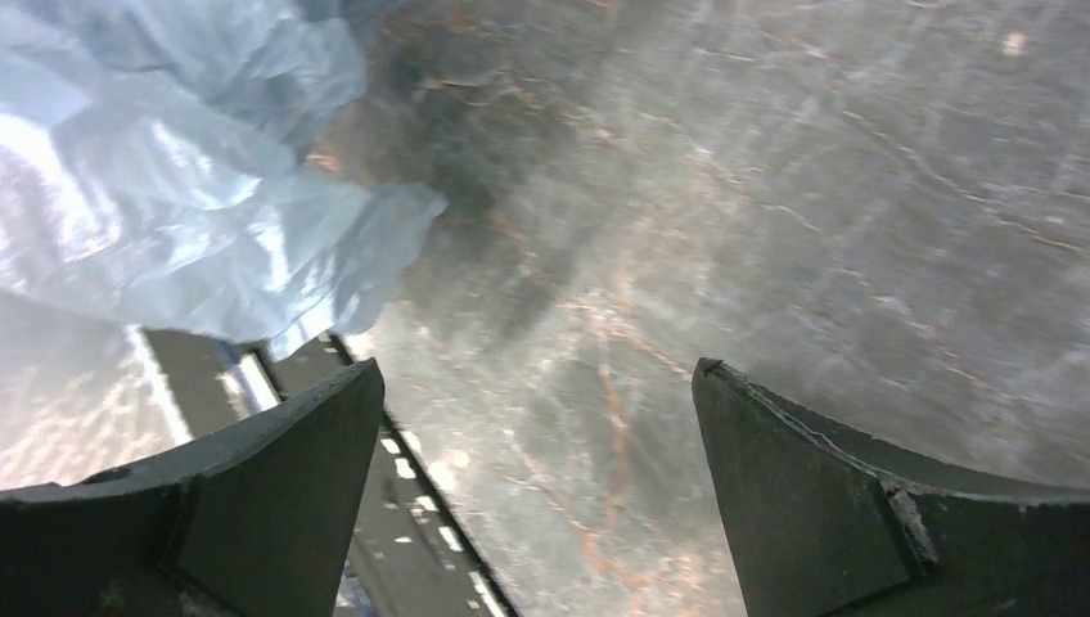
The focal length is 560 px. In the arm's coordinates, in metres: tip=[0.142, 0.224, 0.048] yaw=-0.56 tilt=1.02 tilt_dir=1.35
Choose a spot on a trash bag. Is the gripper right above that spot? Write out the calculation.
Trash bag: pixel (175, 228)
Where the gripper would land: (600, 365)
Gap right in the image ≈ -0.080 m
Gap up in the image ≈ 0.039 m
Image right, in the arm's axes = (cos(yaw), sin(yaw)) = (cos(-0.56), sin(-0.56)) = (0.847, -0.531)
Image up, in the arm's axes = (-sin(yaw), cos(yaw)) = (0.531, 0.847)
Move = gap right * image right + gap up * image up = -0.080 * (0.847, -0.531) + 0.039 * (0.531, 0.847) = (-0.047, 0.076) m
New position = tip + move = (0.142, 0.224) + (-0.047, 0.076) = (0.095, 0.300) m
Length of the move = sqrt((-0.047)^2 + 0.076^2) = 0.089 m
Lined up (within 0.02 m)? 0.089 >= 0.02, so no
